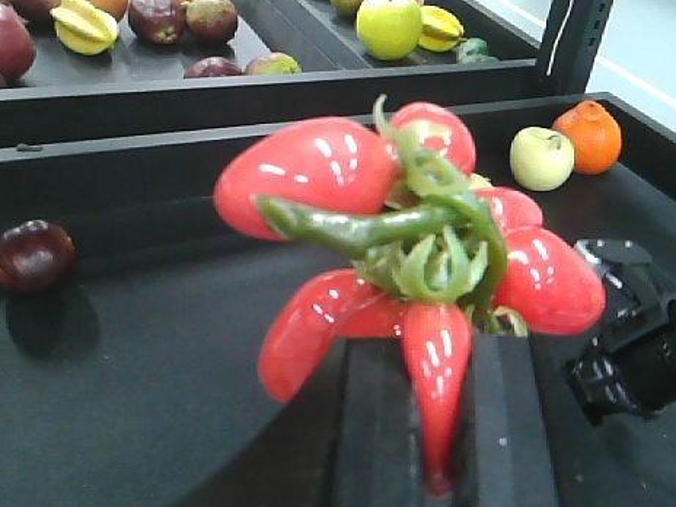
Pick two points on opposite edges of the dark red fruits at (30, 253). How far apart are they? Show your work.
True span ≈ 5.6 cm
Edges: (17, 226), (48, 288)
Apparent span = √((48 − 17)² + (288 − 226)²) = 69 px
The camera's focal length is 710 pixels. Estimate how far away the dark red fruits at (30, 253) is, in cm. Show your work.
Distance from the camera = focal length × true span ÷ apparent span = 710 × 5.6 ÷ 69 = 57.6 cm
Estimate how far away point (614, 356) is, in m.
0.538
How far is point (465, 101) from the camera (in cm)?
104.6
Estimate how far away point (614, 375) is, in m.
0.532
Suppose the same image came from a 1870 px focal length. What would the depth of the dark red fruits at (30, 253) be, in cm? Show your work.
Distance from the camera = focal length × true span ÷ apparent span = 1870 × 5.6 ÷ 69 = 151.8 cm
